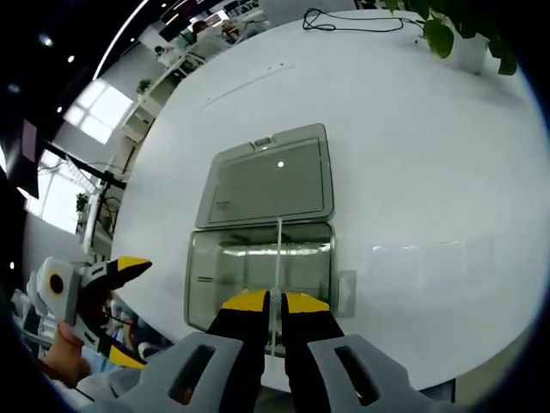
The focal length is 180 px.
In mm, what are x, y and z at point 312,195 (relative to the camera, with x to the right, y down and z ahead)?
(35, -14, 169)

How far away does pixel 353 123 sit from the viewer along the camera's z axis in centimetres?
20.5

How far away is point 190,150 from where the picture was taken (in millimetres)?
367

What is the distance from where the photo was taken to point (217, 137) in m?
0.328

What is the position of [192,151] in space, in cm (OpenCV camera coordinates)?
(-18.6, -13.3, 36.1)

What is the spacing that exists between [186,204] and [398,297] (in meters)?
0.338

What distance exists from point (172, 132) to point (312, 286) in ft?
1.931

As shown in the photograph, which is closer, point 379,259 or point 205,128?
point 379,259

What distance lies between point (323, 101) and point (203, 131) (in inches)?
10.84

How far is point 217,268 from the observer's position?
22.4cm

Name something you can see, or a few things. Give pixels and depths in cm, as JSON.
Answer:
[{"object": "box wall", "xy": [196, 275], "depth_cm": 19.3}]

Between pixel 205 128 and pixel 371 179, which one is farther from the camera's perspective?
pixel 205 128

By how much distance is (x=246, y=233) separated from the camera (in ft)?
0.630

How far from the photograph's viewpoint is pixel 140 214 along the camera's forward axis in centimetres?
40.3

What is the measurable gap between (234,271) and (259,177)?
11.8 cm

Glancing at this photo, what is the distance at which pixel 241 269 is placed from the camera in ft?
0.683

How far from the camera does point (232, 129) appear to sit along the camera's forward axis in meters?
0.314

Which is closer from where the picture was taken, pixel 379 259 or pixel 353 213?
pixel 379 259
